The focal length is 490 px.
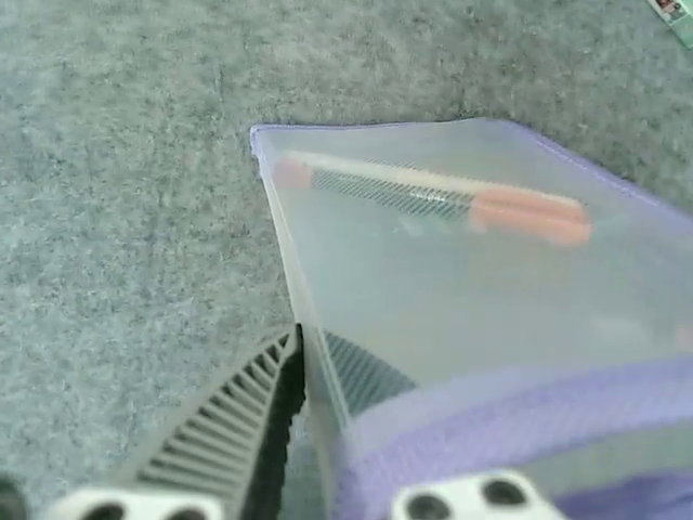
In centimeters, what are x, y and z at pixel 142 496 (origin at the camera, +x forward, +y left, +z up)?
(7.3, 3.0, -3.5)

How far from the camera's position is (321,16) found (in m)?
0.251

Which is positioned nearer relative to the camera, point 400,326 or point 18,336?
point 400,326

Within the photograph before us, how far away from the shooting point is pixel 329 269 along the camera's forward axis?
199 millimetres

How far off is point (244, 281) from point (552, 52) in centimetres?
20.4

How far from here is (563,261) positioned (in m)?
0.217

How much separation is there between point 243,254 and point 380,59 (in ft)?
0.406

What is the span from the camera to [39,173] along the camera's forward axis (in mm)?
241

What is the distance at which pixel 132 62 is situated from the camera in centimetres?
24.3

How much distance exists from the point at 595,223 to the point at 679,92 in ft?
0.363

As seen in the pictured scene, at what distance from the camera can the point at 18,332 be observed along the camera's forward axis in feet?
0.798

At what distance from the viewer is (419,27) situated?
0.256 meters

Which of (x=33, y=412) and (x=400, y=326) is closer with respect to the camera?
(x=400, y=326)

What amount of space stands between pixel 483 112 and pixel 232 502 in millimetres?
236

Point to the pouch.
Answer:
(456, 324)

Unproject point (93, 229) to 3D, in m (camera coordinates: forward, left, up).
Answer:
(0.245, 0.125, 0.016)

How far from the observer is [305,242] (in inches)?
8.09

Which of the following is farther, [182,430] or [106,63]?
[106,63]
